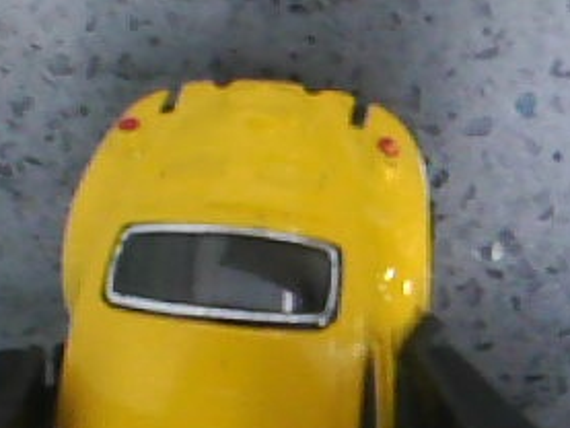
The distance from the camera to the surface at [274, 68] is 144mm.
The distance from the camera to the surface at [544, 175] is 139mm.
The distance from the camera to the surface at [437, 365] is 110mm.
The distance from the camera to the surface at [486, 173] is 141mm.
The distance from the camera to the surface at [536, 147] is 139mm.
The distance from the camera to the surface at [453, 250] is 143mm.
